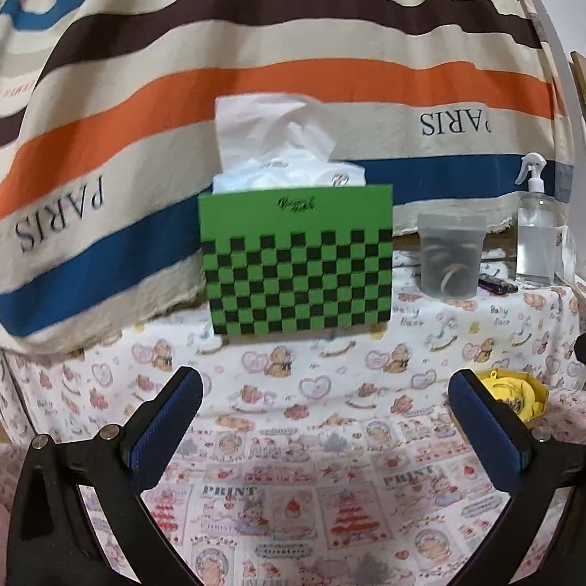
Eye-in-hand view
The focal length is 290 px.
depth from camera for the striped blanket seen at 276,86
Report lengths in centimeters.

Approx. 29.4 centimeters.

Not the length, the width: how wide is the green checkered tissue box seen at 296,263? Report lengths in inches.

Approx. 6.8 inches.

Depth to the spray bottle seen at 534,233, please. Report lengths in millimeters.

Approx. 364 millimeters.

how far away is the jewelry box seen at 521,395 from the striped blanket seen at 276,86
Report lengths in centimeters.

Approx. 49.4 centimeters.

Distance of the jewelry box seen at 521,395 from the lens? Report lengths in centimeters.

Approx. 29.2 centimeters.

